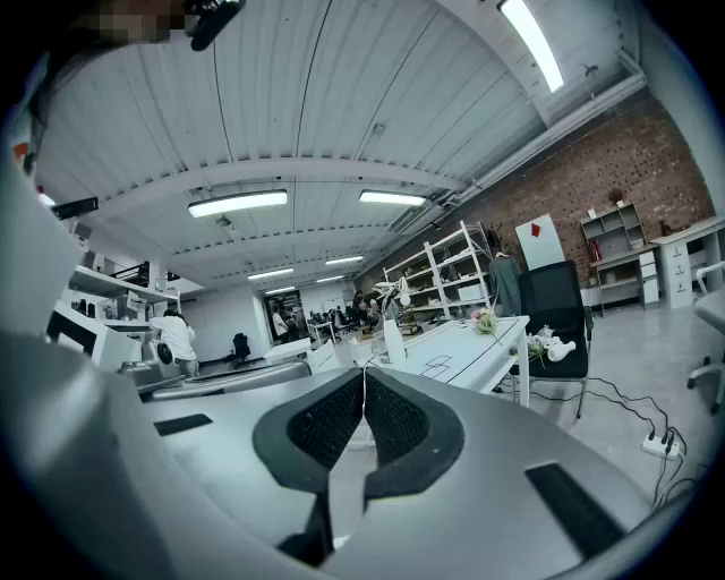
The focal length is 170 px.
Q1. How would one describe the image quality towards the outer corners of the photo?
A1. Dark, with strong fisheye distortion

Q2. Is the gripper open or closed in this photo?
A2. The gripper appears closed or nearly closed, with its finger tips meeting.

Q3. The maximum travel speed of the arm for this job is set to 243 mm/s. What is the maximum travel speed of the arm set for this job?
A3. 243 mm/s

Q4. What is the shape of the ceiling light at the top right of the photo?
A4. Long and rectangular

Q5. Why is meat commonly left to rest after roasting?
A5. Resting allows the juices to redistribute, so that the meat stays moist when it is carved.

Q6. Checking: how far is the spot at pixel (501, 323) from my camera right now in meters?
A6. 0.74 meters

